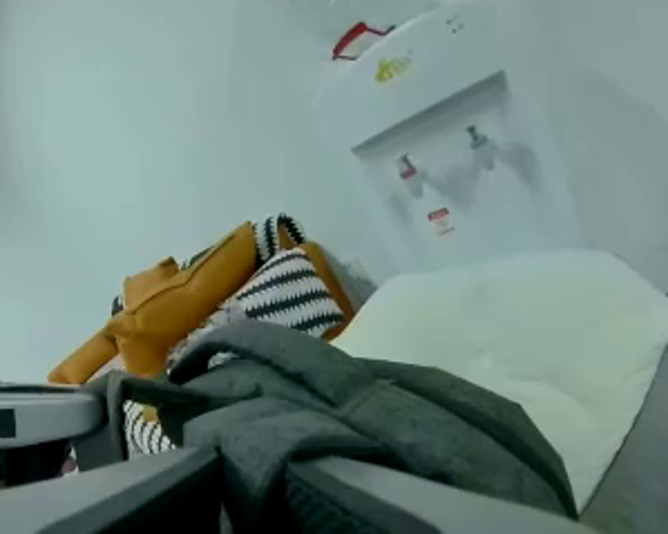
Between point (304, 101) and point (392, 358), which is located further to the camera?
point (304, 101)

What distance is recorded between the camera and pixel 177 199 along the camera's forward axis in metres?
1.215

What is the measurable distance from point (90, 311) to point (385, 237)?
8.648 ft

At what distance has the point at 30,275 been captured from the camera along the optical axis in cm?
207.1

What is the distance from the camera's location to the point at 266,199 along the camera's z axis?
106.5cm

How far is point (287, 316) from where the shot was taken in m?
0.819

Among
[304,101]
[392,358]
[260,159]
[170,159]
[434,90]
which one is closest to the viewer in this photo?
[434,90]

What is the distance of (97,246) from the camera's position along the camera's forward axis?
1.674m

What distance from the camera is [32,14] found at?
92.5cm

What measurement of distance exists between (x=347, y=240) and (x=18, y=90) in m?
1.992

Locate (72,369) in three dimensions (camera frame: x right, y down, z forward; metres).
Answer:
(-1.508, 0.616, 1.522)

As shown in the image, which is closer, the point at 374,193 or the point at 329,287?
the point at 374,193

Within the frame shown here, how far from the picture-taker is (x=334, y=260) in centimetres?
109.4

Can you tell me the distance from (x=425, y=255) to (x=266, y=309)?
1.260ft

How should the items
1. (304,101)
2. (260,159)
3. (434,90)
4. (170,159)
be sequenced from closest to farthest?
(434,90) < (304,101) < (260,159) < (170,159)

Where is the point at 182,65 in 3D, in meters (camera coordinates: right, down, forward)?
(-0.445, -0.649, 0.897)

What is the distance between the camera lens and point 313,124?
87.2 centimetres

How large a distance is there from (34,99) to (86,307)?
5.512ft

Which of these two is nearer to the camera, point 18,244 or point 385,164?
point 385,164

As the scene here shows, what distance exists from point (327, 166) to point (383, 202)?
15.65 inches

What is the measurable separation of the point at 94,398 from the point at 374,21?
59.8 centimetres

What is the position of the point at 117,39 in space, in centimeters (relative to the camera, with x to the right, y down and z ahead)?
(-71.7, -84.1, 90.1)

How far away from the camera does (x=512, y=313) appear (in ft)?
1.433
